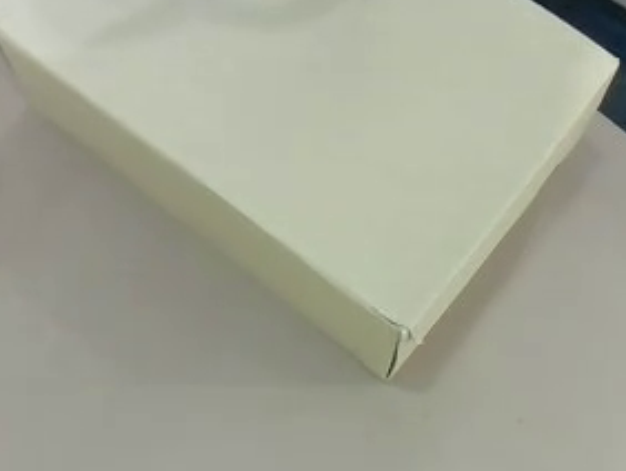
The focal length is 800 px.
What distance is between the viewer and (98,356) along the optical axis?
0.518m

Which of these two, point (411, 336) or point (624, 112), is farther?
point (624, 112)

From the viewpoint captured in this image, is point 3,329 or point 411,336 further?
point 3,329

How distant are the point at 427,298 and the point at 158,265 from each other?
214 mm

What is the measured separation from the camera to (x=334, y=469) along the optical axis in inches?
19.18

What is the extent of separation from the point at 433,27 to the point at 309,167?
0.384 ft

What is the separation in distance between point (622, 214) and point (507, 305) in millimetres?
113

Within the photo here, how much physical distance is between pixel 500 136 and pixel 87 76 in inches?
9.36

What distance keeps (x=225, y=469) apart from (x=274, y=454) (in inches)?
1.28

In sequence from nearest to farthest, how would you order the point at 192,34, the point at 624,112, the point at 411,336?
the point at 411,336 → the point at 192,34 → the point at 624,112

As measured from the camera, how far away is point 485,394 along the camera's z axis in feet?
1.647

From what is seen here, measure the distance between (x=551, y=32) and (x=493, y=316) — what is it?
0.187 meters

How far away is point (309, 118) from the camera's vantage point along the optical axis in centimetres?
44.1

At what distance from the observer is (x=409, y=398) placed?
503mm

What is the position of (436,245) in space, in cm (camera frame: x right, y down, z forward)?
(6.3, 0.5, 41.2)

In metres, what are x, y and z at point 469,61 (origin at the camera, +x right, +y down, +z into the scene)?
(0.090, -0.101, 0.452)

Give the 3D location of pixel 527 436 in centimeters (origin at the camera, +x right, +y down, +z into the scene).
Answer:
(13.8, 12.6, 49.1)

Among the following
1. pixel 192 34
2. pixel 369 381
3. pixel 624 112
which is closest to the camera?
pixel 192 34

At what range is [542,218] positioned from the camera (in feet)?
1.790

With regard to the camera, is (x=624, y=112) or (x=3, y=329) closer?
(x=3, y=329)

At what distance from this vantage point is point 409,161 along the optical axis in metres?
0.430

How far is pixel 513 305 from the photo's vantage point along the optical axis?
1.716 ft

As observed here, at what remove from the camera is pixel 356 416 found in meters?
0.499
